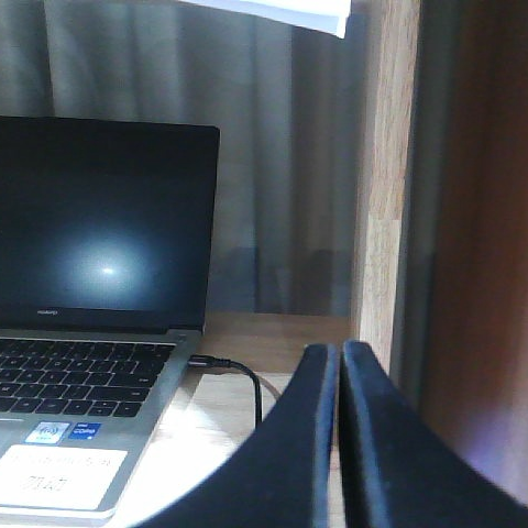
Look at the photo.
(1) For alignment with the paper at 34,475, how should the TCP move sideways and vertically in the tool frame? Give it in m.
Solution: left: 0.192, down: 0.191
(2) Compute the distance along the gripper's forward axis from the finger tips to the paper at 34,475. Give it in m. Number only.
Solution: 0.175
